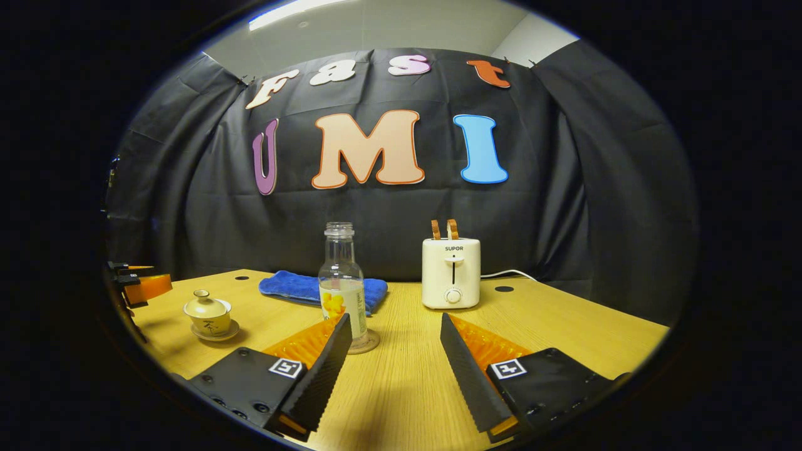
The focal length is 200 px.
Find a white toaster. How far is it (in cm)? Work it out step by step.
Position in the image: (452, 255)
Opposite edges: (421, 273), (480, 273)
Apparent size = 480 - 421 = 59 px
Physical size ≈ 11.7 cm
Depth = focal length · physical size / apparent size = 200 · 11.7 / 59 = 39.7 cm
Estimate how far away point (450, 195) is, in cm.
58.8
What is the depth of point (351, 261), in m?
0.24
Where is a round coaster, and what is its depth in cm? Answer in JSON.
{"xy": [366, 345], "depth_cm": 23.7}
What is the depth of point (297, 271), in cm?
65.9
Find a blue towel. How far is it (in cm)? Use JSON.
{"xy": [293, 287], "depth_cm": 40.9}
